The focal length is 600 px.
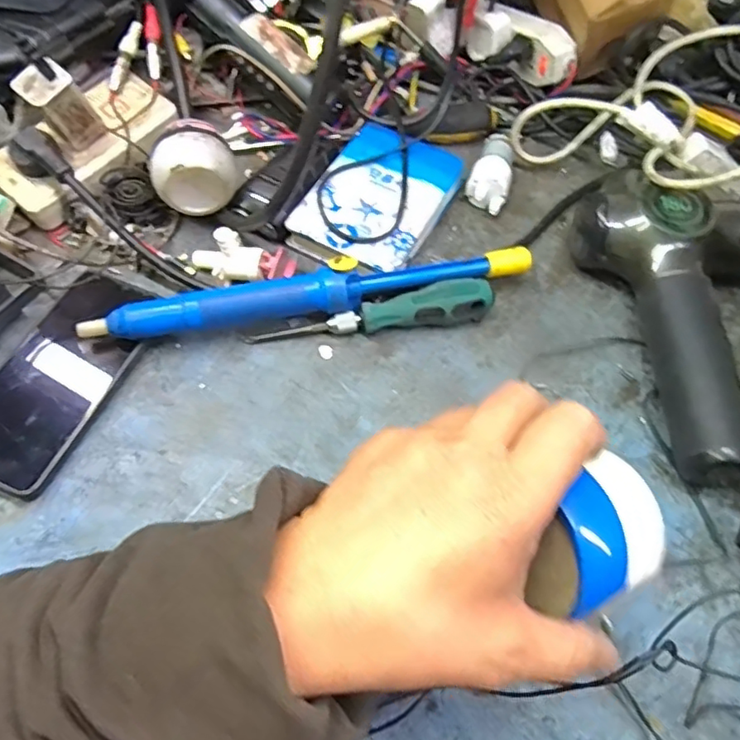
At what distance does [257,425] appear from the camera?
1.347 feet

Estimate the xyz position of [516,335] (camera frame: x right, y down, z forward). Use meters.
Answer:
(0.113, -0.027, 0.461)

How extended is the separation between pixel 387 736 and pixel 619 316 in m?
0.334

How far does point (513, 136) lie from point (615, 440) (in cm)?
27.8

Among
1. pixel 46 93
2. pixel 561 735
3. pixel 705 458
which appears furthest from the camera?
pixel 46 93

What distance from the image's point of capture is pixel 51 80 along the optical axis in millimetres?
430

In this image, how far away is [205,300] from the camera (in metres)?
0.416

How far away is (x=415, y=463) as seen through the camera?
0.237 metres

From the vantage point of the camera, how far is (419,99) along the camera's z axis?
1.944ft

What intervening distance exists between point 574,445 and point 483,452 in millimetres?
34

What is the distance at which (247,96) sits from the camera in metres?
0.579

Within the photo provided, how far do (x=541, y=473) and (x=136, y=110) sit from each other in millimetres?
461

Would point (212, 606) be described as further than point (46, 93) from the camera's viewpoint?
No

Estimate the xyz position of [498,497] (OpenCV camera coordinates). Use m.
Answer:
(0.046, 0.045, 0.216)

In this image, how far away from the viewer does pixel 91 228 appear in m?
0.474

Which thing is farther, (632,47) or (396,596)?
(632,47)

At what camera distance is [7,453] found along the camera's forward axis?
1.244 feet

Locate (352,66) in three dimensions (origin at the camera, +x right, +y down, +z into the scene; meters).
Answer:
(-0.017, -0.298, 0.578)

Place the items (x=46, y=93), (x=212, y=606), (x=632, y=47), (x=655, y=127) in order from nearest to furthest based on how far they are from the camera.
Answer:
(x=212, y=606)
(x=46, y=93)
(x=655, y=127)
(x=632, y=47)

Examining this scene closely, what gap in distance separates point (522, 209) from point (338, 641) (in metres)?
0.421

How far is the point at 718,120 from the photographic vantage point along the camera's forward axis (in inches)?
21.73

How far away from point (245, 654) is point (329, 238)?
1.076ft

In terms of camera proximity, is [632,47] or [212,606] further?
[632,47]
